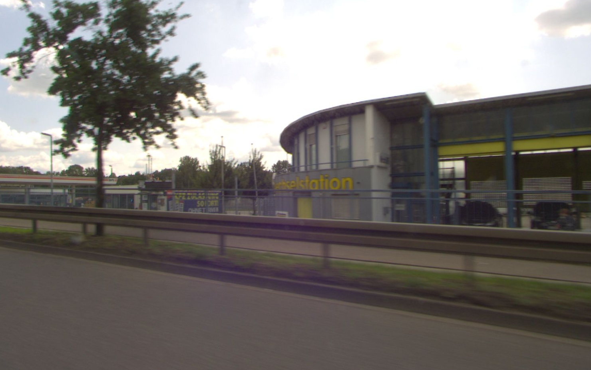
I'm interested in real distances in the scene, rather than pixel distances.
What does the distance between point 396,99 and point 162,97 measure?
11941 mm

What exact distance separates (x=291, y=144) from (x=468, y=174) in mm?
12704

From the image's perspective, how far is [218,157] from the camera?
111 feet

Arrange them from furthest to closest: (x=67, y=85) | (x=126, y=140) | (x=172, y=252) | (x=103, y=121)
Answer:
(x=126, y=140), (x=103, y=121), (x=67, y=85), (x=172, y=252)

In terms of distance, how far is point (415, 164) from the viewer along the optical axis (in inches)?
829

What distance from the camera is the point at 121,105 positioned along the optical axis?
10.1 metres

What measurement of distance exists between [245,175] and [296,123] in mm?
17764

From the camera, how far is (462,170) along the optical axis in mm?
28669

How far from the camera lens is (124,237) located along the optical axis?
30.1 feet

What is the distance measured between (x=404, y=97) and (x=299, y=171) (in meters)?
8.21

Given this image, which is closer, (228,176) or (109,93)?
(109,93)

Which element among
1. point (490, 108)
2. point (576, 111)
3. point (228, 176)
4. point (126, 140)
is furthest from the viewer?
point (228, 176)

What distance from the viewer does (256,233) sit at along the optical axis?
6211mm

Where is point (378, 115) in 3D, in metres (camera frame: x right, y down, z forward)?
(4.02, -3.24, 19.34)

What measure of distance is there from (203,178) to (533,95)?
24603mm

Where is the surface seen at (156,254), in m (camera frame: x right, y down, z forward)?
(-2.45, 1.17, 6.77)

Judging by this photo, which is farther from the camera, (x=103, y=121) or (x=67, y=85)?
(x=103, y=121)

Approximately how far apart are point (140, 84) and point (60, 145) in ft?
11.2

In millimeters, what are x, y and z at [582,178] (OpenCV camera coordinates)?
(17626, -376, 25094)

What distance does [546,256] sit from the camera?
14.4 feet

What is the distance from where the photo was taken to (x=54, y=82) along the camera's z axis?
9401 millimetres

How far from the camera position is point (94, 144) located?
11050 millimetres

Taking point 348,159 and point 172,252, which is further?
point 348,159
